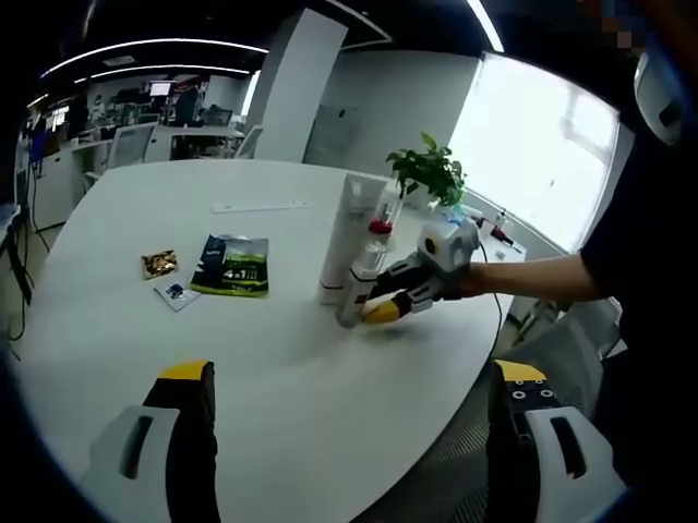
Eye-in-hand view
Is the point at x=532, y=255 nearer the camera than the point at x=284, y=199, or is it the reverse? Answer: the point at x=284, y=199
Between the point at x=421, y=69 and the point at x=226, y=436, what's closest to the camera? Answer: the point at x=226, y=436
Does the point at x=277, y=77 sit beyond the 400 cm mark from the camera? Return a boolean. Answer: false
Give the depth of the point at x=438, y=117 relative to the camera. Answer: 220 cm
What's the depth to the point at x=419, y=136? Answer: 243 cm
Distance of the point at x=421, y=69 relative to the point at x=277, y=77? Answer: 183 cm
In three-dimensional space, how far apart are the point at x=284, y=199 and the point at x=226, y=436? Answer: 60 cm
